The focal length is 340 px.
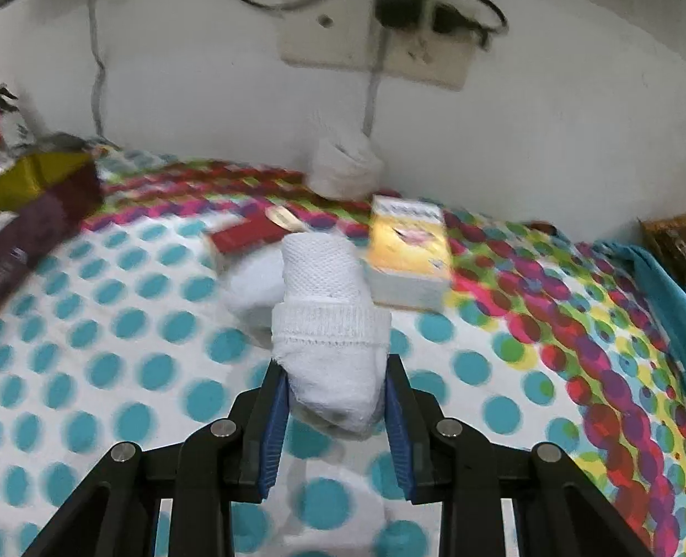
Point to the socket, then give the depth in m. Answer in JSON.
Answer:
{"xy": [342, 41], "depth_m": 0.247}

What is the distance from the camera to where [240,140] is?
1.121 feet

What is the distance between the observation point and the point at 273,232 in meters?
0.212

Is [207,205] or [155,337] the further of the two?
[207,205]

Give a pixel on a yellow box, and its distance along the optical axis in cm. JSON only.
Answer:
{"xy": [409, 245], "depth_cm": 21.2}

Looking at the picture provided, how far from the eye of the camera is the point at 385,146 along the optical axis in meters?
0.309

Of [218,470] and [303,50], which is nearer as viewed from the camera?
[218,470]

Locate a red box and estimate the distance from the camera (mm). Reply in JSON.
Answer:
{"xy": [249, 234], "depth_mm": 208}

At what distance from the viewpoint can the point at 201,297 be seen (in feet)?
0.665

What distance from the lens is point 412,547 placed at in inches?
4.20

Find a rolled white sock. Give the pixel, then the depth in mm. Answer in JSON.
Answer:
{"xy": [326, 333], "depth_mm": 108}

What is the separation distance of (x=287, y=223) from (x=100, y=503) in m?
0.193

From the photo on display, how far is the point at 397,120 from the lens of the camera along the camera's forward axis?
0.289 m

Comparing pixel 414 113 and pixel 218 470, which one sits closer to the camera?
pixel 218 470

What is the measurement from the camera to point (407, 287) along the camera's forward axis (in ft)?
0.654

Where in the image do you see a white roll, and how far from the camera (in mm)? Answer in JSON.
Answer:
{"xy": [346, 162], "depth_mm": 273}

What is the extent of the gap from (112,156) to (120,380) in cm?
35.9

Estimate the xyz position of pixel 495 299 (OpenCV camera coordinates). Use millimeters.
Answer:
(109, 15, 226)

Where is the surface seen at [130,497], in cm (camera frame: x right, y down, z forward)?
(-4.4, 4.6, 5.0)

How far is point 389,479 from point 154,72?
450 mm

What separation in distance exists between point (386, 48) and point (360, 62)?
27 millimetres

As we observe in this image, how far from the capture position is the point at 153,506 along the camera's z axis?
6.0 centimetres
